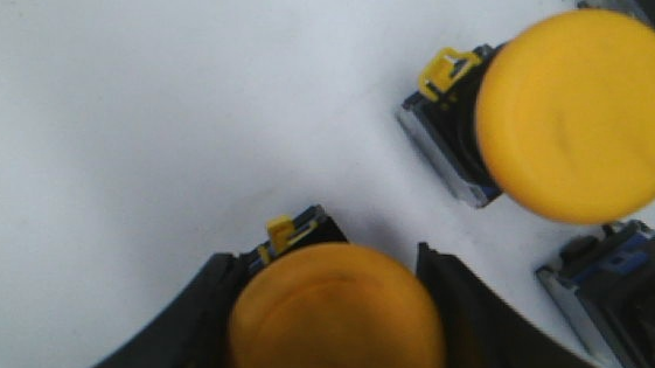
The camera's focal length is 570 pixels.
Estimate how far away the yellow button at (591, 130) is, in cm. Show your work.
Physical span ≈ 3.7 cm
Edge pixels: (538, 23), (632, 211)
Apparent span = √((632 - 538)² + (211 - 23)²) = 210 px
Depth = focal length × physical span / apparent span = 570 × 3.7 / 210 = 10.0 cm
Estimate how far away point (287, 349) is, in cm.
9.4
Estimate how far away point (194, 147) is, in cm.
16.7
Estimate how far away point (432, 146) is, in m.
0.15
